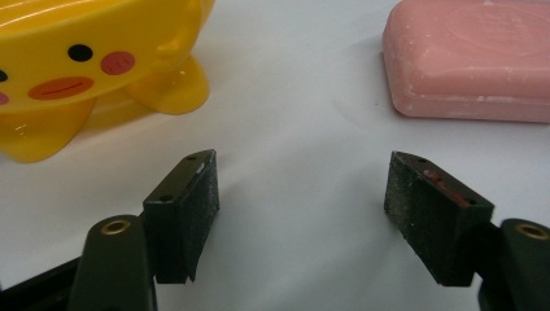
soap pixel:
(471, 62)
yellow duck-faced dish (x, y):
(84, 65)
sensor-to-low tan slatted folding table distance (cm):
Low tan slatted folding table not visible
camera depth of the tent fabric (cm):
Not in view
